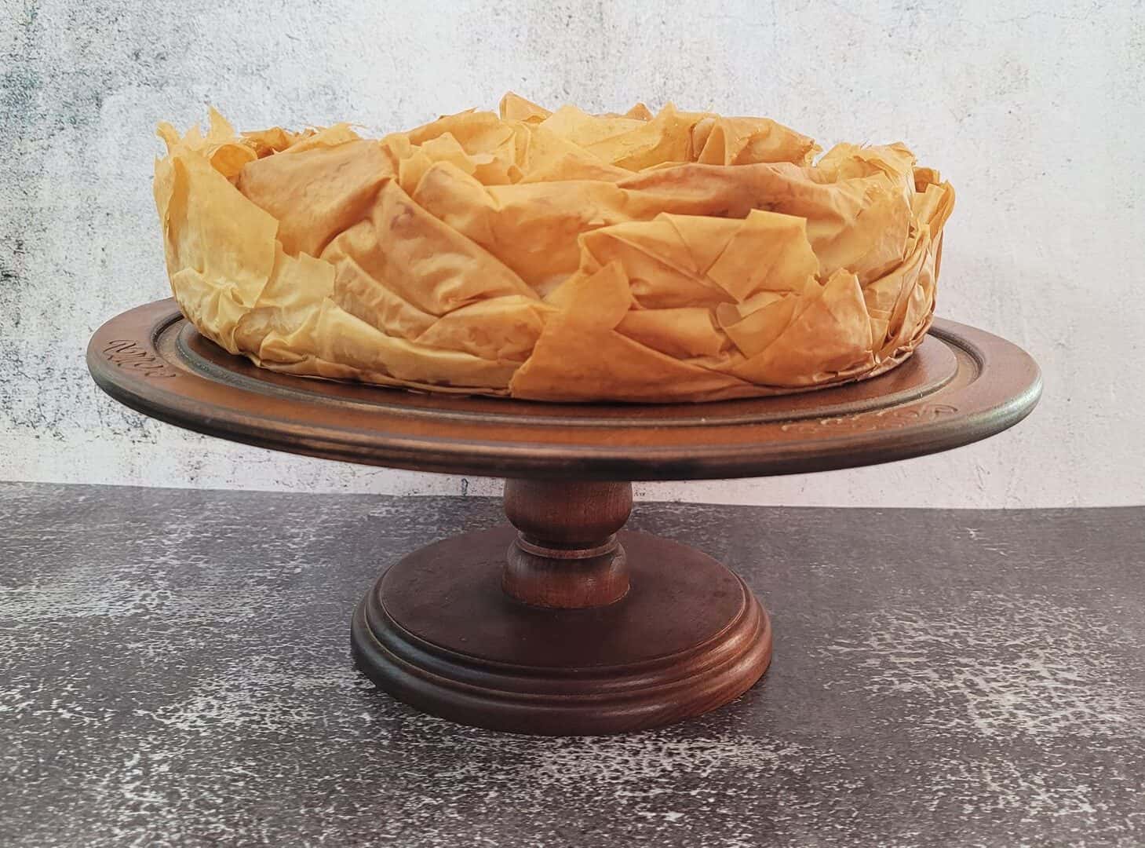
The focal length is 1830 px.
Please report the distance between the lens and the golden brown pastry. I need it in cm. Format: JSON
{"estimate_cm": 57.1}

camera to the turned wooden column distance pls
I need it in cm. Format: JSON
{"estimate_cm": 68.2}

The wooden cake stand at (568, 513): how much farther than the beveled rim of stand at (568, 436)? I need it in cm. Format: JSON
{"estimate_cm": 13.1}

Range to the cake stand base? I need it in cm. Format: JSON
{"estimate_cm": 67.4}

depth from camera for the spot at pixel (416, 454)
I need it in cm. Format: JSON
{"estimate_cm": 53.6}

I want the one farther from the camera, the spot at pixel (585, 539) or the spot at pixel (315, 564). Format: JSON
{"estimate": "spot at pixel (315, 564)"}

